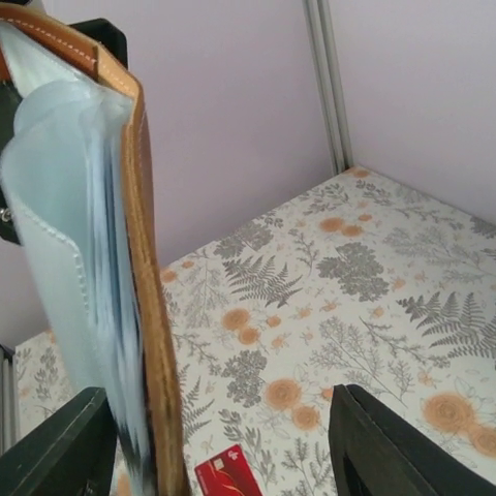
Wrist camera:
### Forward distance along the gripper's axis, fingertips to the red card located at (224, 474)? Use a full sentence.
The fingertips would come level with the red card located at (224, 474) after a forward move of 24.4 centimetres.

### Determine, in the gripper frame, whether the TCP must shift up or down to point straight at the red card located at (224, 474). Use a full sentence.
To aim directly at the red card located at (224, 474), the end effector must shift, in its own frame, down.

